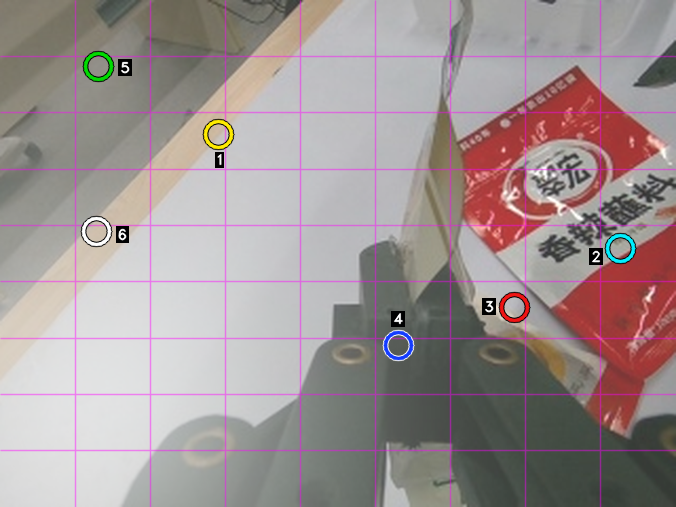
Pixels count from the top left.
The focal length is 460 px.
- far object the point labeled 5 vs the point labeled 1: the point labeled 5
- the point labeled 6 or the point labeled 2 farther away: the point labeled 6
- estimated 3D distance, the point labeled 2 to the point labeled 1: 16.8 inches
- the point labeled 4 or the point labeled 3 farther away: the point labeled 3
